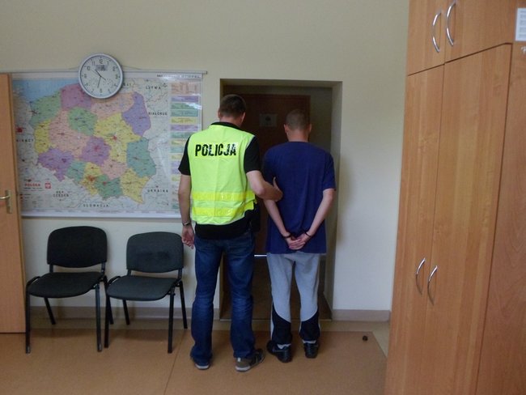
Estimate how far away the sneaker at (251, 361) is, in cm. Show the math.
Edge pixels: (235, 367), (264, 353)
Physical size across the line of sight ≈ 22.9 cm
Size in the image = √((264 - 235)² + (367 - 353)²) = 32 px
Focal length ≈ 410 px
Depth = focal length · physical size / size in the image = 410 · 22.9 / 32 = 293.4 cm
